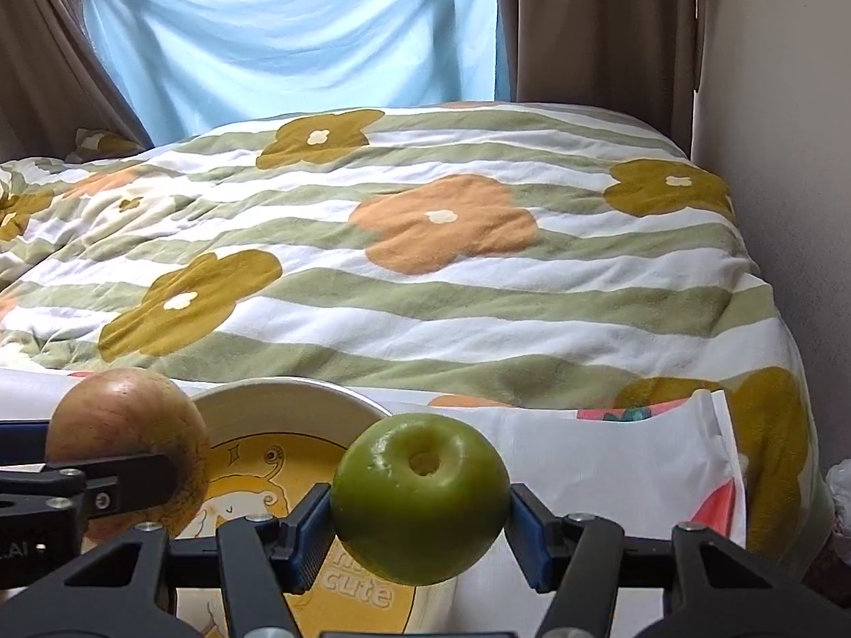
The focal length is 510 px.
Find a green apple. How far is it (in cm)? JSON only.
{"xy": [420, 496], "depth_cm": 11.5}
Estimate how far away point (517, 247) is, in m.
0.696
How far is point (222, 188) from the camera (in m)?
0.967
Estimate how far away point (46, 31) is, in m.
1.016
